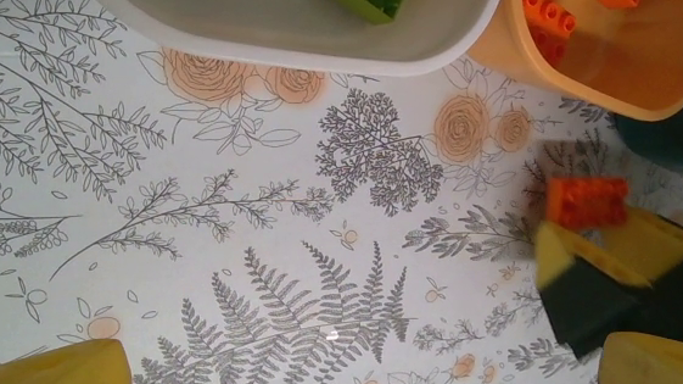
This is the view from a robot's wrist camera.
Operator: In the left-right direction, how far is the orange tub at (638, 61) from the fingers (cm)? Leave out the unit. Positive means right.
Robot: +17
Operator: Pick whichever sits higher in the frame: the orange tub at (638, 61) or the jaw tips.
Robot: the orange tub at (638, 61)
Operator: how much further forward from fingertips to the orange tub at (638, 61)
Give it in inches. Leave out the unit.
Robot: 9
